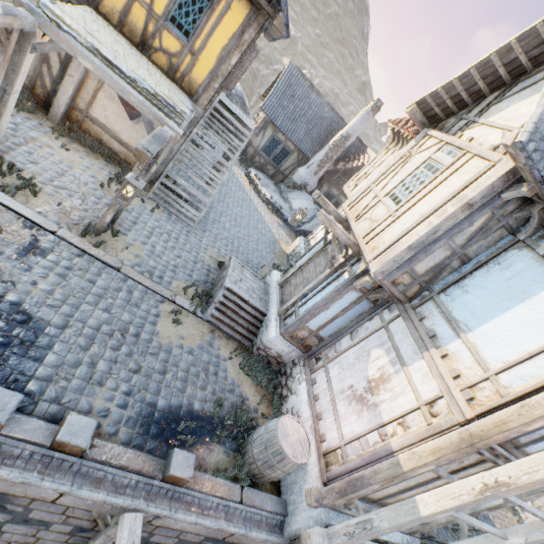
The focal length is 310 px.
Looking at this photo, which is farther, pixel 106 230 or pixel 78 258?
pixel 106 230

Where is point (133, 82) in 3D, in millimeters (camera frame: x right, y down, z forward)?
(-2953, -4027, 6790)

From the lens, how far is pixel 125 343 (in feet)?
20.1

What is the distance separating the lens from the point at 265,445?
5883 mm

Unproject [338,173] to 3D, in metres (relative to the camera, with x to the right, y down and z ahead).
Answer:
(4.42, -6.50, 21.10)

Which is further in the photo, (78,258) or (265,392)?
(265,392)

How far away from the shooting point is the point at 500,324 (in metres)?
5.26

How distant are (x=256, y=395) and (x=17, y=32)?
841 cm

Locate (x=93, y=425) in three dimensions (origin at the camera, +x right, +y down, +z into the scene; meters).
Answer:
(-2.56, 2.21, 4.44)

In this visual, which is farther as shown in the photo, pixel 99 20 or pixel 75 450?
pixel 99 20

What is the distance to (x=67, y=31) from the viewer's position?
585 centimetres

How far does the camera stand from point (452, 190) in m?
6.28

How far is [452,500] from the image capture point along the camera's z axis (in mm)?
4249

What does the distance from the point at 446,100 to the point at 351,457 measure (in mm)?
8816

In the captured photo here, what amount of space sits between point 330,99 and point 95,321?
75.7m

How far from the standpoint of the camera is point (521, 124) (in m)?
6.18

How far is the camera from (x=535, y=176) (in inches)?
199

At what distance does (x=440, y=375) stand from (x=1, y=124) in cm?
987

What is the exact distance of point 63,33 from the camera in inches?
228

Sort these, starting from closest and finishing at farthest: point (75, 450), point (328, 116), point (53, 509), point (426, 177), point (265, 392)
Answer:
point (75, 450) < point (53, 509) < point (426, 177) < point (265, 392) < point (328, 116)

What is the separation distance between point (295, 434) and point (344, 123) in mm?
21211

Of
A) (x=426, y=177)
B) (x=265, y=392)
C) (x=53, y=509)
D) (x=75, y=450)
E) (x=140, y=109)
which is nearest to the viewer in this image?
(x=75, y=450)

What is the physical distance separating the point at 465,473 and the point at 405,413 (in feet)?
6.21
